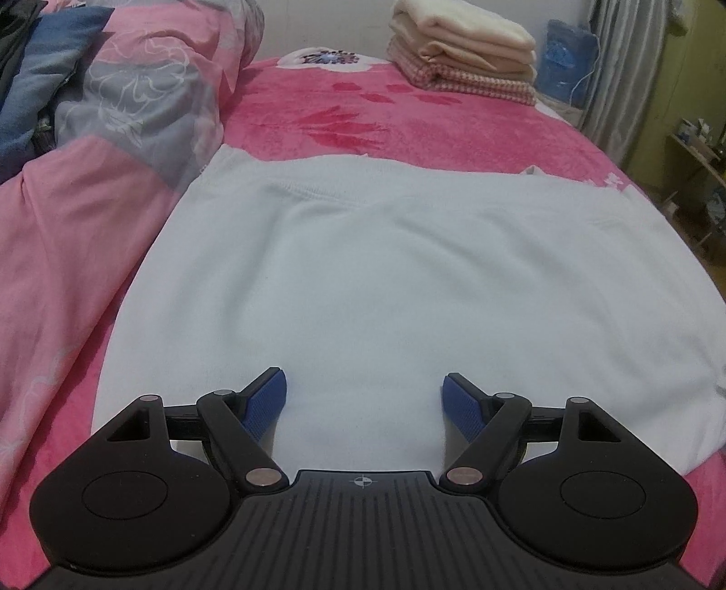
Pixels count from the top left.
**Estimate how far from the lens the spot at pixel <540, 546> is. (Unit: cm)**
approx. 4.0 cm

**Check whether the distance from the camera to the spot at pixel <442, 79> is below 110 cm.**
yes

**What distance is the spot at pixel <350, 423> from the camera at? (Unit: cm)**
approx. 14.1 cm

